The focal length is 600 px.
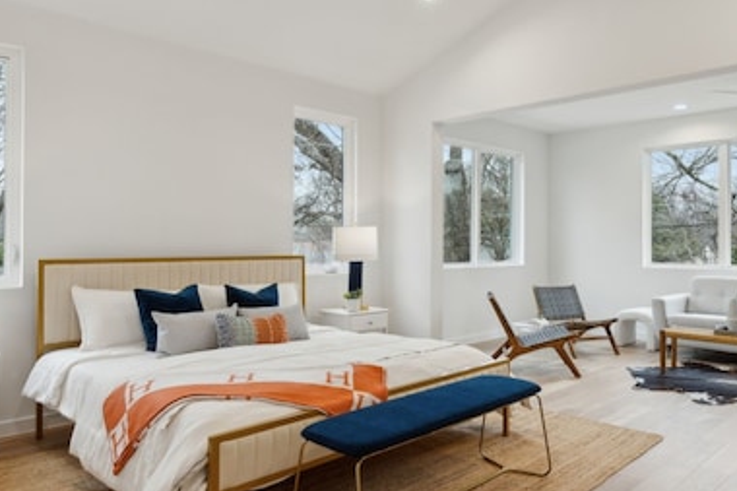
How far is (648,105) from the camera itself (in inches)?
254

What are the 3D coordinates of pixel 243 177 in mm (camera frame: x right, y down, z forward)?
(-1039, -572, 5172)

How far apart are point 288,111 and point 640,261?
4.76 meters

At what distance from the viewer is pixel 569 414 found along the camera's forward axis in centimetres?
418

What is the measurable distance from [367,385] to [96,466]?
133 cm

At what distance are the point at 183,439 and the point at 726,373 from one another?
5.01 meters

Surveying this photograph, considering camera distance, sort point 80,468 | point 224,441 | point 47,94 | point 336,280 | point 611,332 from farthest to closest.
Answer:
point 611,332 → point 336,280 → point 47,94 → point 80,468 → point 224,441

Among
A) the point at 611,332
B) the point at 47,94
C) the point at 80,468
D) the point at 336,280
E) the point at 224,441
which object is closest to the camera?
the point at 224,441

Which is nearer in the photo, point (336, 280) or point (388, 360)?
point (388, 360)

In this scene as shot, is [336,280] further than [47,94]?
Yes

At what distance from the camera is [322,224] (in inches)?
231

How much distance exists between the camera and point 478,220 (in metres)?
7.32

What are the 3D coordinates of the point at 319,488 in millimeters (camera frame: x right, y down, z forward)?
(-244, 1239, 3073)

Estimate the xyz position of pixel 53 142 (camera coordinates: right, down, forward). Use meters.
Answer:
(-2.08, -0.68, 4.19)

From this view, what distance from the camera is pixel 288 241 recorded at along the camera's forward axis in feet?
17.9

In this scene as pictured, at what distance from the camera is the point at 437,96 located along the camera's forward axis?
5.65 m

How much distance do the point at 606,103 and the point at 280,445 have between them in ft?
17.8

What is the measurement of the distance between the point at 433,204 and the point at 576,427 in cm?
255

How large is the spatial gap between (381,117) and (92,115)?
280 centimetres

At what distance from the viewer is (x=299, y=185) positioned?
18.6 ft

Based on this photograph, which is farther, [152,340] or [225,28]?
[225,28]

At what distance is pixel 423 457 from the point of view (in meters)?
3.45

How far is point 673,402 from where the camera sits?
444 centimetres
